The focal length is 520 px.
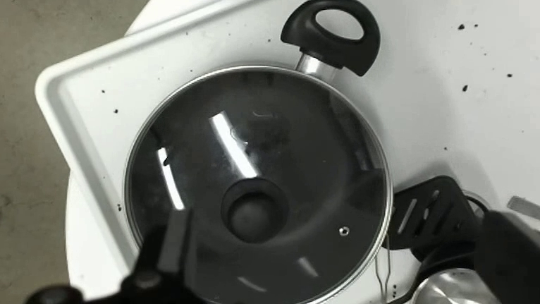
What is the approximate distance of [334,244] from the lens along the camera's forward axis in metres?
0.507

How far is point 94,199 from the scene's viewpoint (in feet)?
1.921

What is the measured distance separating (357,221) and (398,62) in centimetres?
17.9

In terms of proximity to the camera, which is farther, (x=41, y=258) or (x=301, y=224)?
(x=41, y=258)

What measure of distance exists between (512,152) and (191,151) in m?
0.348

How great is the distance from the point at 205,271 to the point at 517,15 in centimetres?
40.8

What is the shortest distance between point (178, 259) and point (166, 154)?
370 mm

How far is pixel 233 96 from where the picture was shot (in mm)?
469

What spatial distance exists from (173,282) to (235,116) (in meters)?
0.368

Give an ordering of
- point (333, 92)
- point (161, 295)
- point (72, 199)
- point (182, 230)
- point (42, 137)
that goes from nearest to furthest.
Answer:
point (161, 295) < point (182, 230) < point (333, 92) < point (72, 199) < point (42, 137)

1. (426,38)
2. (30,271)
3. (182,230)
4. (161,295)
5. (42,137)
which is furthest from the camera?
(30,271)

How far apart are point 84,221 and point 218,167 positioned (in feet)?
0.743

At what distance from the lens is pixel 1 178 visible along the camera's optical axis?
4.490ft

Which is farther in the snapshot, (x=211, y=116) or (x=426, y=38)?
(x=426, y=38)

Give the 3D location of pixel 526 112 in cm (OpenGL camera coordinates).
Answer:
(27.0, 4.1, -56.5)

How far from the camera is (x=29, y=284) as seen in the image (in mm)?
1470

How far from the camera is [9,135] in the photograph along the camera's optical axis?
1332 mm

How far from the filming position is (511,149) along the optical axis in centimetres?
57.6

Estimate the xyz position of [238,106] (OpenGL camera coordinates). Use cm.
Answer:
(-2.9, 4.1, -47.2)

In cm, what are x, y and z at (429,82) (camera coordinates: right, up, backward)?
(16.7, 7.2, -56.0)

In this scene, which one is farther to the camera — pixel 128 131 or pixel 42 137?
pixel 42 137

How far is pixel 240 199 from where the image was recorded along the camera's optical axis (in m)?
0.439

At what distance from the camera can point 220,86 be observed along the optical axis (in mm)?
464
